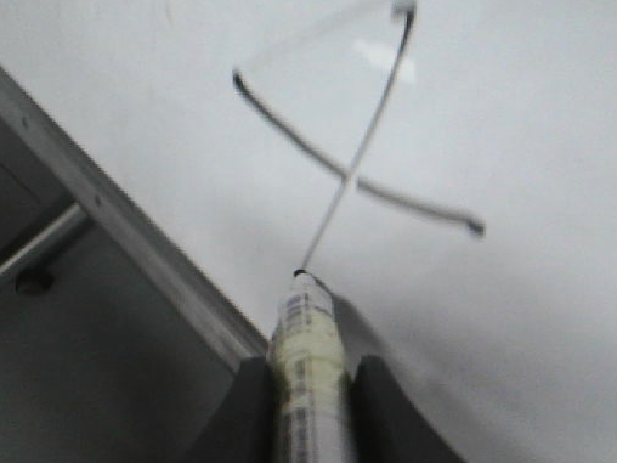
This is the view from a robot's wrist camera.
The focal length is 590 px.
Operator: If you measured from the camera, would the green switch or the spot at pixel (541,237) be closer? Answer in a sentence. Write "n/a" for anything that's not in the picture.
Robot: n/a
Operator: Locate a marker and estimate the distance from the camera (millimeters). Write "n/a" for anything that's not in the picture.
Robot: (310,451), 83 millimeters
